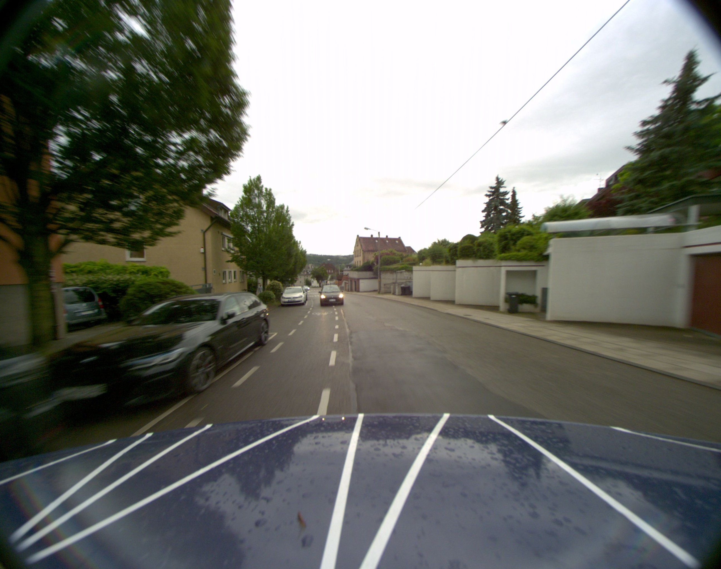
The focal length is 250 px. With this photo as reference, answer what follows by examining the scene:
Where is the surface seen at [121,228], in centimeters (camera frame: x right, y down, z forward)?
(-552, -135, 581)

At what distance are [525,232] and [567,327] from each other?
20.6 feet

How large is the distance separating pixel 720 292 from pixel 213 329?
1166 centimetres

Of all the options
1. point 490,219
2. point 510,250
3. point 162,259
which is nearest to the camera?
point 510,250

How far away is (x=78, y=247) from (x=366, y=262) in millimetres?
49891

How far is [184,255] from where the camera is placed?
17.5 metres

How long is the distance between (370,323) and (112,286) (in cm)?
1199

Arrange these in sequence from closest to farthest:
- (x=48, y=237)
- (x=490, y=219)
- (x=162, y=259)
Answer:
1. (x=48, y=237)
2. (x=162, y=259)
3. (x=490, y=219)

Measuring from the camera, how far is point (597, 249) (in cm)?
809

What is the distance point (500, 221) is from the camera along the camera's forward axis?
31.4 metres

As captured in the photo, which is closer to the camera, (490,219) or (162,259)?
(162,259)

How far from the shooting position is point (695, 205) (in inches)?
283

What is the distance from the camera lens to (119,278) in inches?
471

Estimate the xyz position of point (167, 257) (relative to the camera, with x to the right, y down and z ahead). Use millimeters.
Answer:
(-13316, -2038, 17339)

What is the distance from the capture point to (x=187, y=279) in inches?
697

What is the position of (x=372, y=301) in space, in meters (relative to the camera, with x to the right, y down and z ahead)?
(0.80, 1.06, 18.90)

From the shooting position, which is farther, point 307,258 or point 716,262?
point 307,258

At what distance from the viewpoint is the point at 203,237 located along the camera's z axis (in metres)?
17.6

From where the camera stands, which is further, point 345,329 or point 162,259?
point 162,259

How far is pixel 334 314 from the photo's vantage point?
13667 mm

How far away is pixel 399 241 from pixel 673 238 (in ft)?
201

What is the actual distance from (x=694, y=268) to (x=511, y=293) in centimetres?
485

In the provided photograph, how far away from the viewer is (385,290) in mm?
32568
